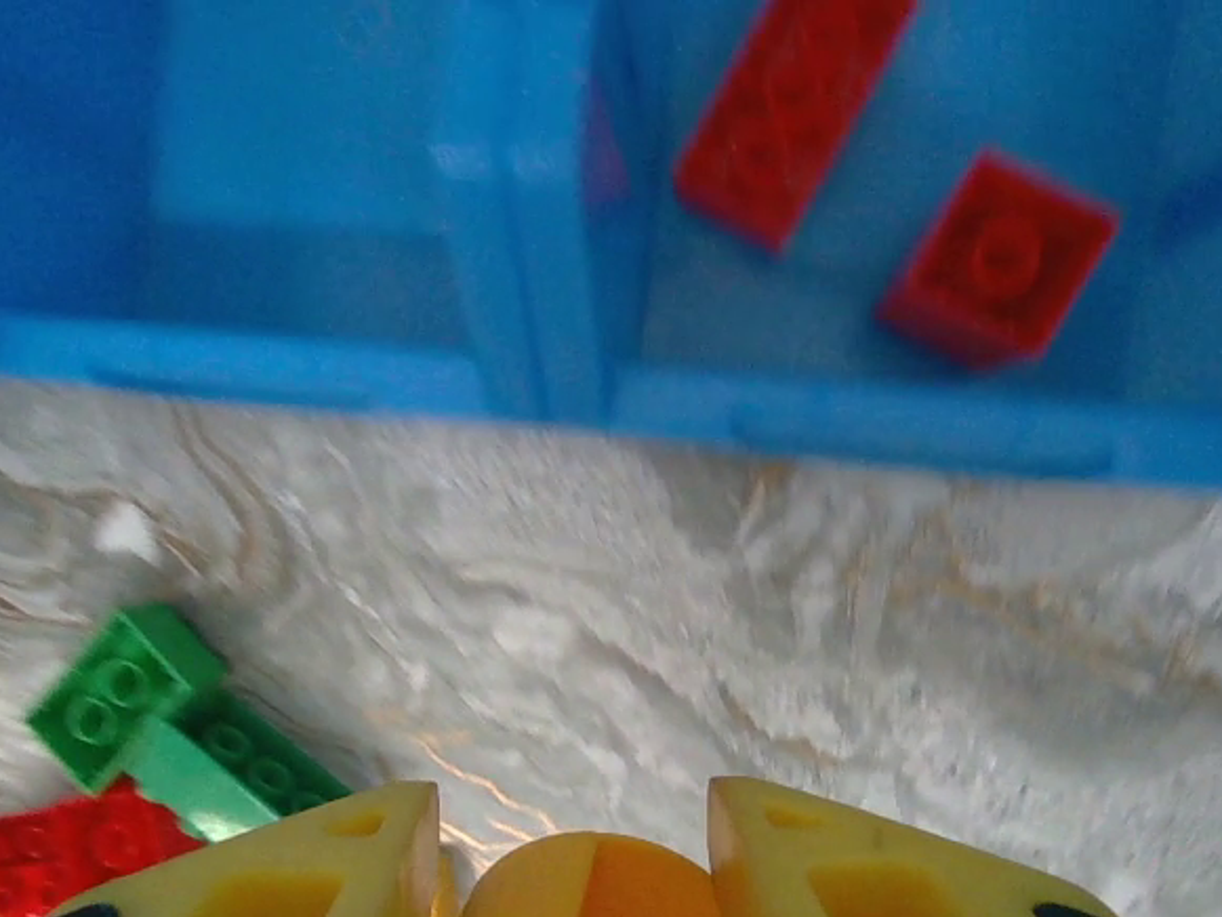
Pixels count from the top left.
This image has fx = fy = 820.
Question: right or left: to end up in the horizontal centre of the frame, which way does the red lego seen at x=987, y=293 move?
Answer: left

Question: Is the width of the red lego seen at x=987, y=293 over 47 millimetres? Reply YES or NO.
Answer: NO

